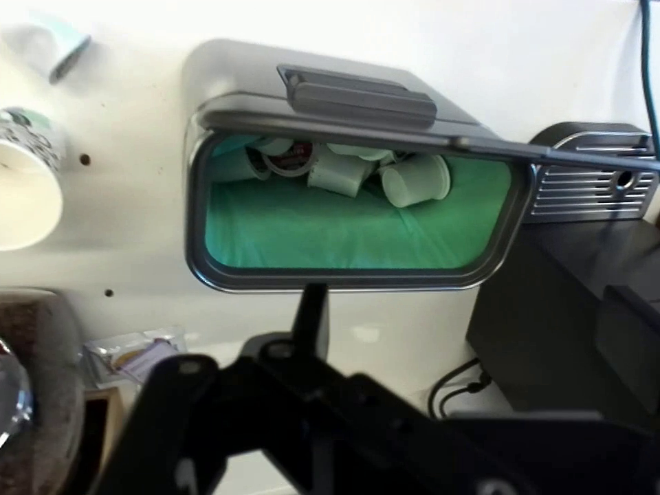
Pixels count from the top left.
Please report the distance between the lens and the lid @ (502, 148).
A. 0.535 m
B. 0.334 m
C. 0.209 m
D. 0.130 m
B.

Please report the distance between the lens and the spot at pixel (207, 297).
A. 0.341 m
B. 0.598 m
B.

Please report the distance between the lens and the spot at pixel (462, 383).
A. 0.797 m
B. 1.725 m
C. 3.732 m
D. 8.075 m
A.

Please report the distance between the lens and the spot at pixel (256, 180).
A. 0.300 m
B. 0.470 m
B.

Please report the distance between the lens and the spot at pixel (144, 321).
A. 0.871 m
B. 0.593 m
B.

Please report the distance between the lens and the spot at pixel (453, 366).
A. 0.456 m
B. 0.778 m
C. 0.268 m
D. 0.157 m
B.

